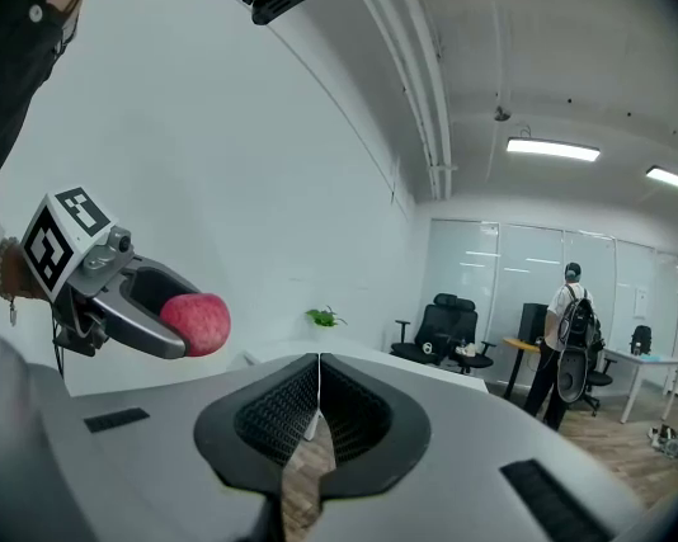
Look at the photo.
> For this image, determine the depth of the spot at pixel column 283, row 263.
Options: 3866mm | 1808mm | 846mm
846mm
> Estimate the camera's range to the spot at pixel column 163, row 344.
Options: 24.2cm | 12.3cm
12.3cm
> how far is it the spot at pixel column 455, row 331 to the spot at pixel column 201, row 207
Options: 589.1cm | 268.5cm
268.5cm
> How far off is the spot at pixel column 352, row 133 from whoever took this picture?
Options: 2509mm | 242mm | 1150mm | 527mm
1150mm
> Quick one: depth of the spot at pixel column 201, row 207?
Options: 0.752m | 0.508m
0.508m
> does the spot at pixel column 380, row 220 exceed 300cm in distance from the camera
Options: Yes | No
No
